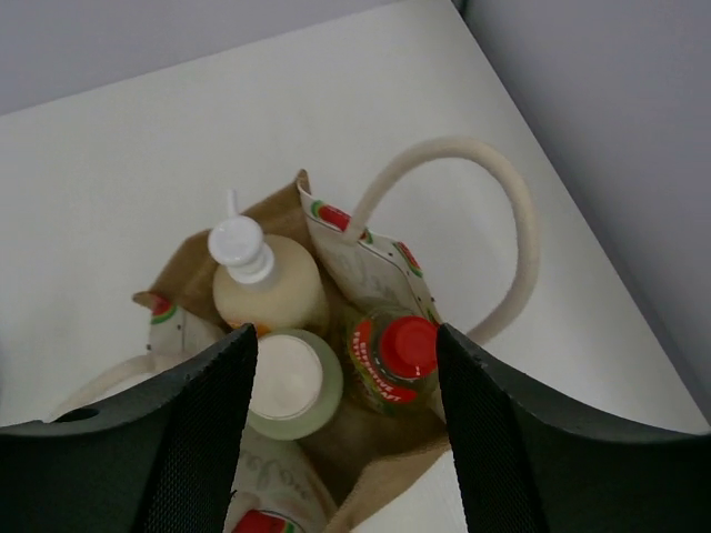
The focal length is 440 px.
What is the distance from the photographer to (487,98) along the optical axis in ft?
1.647

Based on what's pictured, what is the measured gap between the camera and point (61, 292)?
0.432 m

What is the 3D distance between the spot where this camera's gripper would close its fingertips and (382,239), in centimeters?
14.3

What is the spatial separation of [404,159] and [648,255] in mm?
324

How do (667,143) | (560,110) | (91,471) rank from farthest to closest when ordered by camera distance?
(560,110), (667,143), (91,471)

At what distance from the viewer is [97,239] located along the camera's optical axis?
0.451 meters

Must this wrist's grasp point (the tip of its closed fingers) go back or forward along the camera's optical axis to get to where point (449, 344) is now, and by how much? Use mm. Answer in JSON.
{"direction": "back", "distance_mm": 22}

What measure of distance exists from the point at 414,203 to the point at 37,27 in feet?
1.390

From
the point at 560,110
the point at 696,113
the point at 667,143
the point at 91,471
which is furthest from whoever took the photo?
the point at 560,110

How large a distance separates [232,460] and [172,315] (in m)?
0.184

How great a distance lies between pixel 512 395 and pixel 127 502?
6.9cm

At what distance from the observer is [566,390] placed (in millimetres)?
386

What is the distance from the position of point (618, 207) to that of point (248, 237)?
37.7 cm

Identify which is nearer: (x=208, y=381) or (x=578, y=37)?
(x=208, y=381)

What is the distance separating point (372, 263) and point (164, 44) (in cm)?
39.4

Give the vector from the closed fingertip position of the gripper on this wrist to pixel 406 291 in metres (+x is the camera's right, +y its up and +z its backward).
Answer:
(0.039, 0.005, -0.157)

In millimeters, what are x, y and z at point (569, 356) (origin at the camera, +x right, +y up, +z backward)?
(196, -79, -396)

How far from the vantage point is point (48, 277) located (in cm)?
43.8

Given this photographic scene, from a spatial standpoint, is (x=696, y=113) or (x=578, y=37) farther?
(x=578, y=37)

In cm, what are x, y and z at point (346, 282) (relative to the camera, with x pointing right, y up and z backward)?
(-0.8, -1.0, -36.7)

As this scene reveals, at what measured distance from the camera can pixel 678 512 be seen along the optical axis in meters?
0.044

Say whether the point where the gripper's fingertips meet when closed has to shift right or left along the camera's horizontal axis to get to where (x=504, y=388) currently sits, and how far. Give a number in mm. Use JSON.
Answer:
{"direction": "right", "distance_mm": 34}

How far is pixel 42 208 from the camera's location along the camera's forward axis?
0.466 metres

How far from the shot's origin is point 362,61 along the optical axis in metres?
0.526

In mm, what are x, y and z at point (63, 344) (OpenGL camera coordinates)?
(-279, -71, -413)

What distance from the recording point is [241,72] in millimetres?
524

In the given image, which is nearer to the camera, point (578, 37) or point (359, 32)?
point (578, 37)
